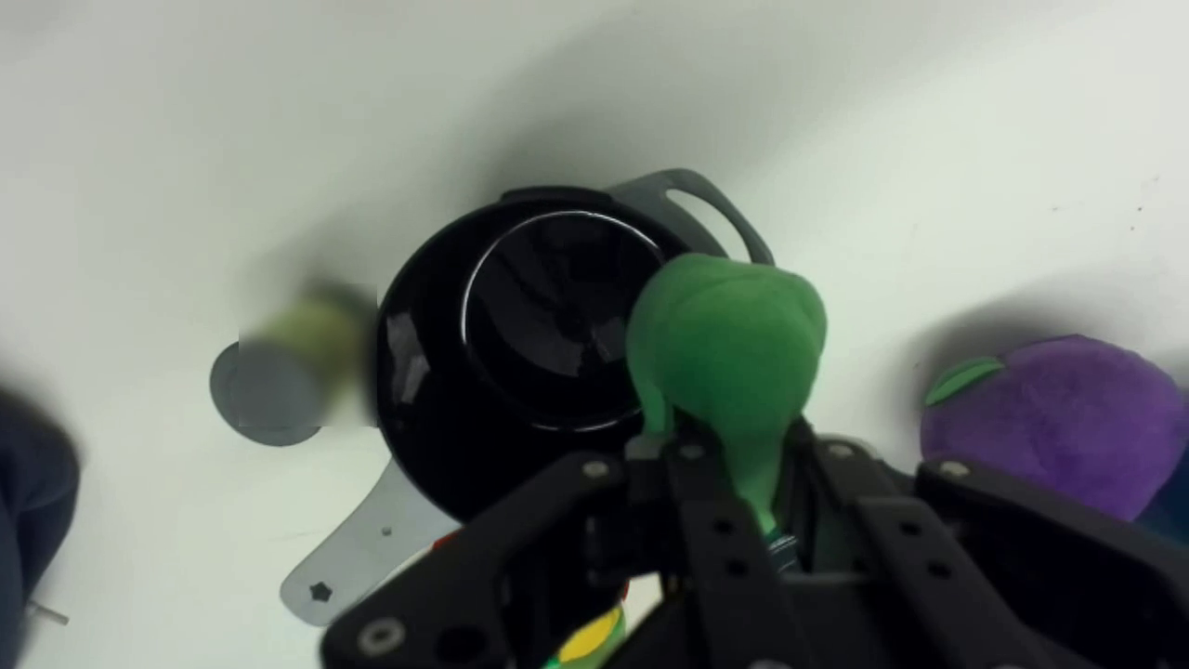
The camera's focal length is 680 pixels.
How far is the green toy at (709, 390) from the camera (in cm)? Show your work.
True size ~ 4.2 cm
Edge pixels: (629, 372), (801, 412)
Size in pixels = sqrt((801 - 629)**2 + (412 - 372)**2) = 177 px
Distance = focal length * true size / size in pixels = 680 * 4.2 / 177 = 16.1 cm
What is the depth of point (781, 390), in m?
0.147
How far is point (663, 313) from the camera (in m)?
0.159
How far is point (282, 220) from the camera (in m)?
0.286
